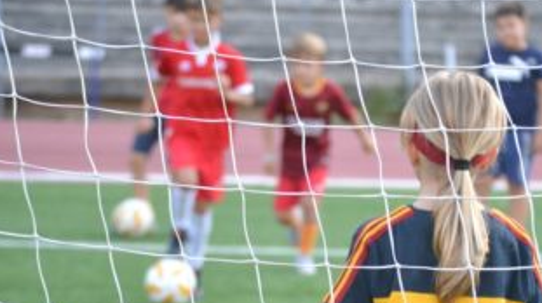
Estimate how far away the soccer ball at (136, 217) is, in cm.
1946.9
